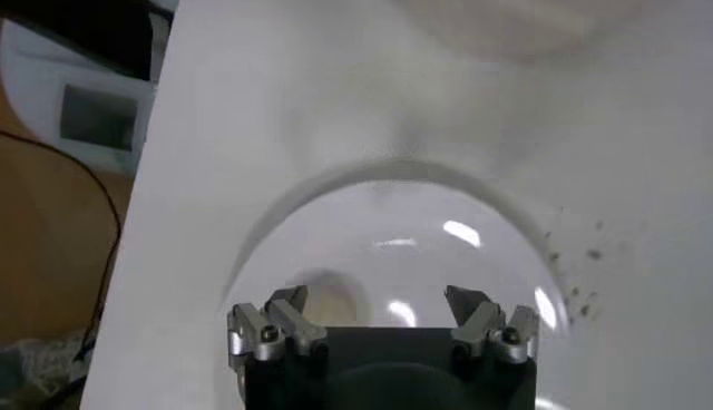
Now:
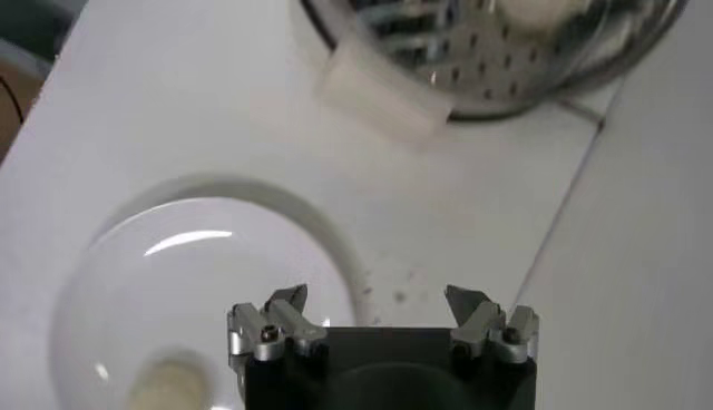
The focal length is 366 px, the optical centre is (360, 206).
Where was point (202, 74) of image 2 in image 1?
[301, 60]
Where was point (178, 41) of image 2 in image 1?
[268, 34]
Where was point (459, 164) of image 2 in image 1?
[615, 75]
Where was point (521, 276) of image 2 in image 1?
out of view
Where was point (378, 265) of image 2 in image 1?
[558, 222]
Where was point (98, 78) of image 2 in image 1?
[198, 97]
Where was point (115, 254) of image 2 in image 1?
[262, 282]
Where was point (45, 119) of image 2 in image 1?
[157, 156]
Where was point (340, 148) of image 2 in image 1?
[472, 97]
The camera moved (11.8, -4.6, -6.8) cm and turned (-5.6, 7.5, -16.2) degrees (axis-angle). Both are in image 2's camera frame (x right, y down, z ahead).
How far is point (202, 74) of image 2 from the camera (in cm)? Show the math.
In image 1: (301, 60)
Lens distortion: small
Without the rotation = (301, 60) rotated by (5.6, -7.5, 16.2) degrees = (299, -6)
Disparity in x = 299 - 202 = 97 px
Pixels from centre = 299 - 360 = -61 px
Depth = (focal length * move right - pixels from centre * move ahead) / disparity = (366 * 11.8 - (-61) * (-6.8)) / 97 = (4318.8 - 414.8) / 97 = 3904 / 97 = 40.2 cm
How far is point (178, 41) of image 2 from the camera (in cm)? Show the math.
In image 1: (268, 34)
Lens distortion: small
Without the rotation = (268, 34) rotated by (5.6, -7.5, 16.2) degrees = (272, -47)
Disparity in x = 272 - 178 = 94 px
Pixels from centre = 272 - 360 = -88 px
Depth = (focal length * move right - pixels from centre * move ahead) / disparity = (366 * 11.8 - (-88) * (-6.8)) / 94 = (4318.8 - 598.4) / 94 = 3720.4 / 94 = 39.6 cm
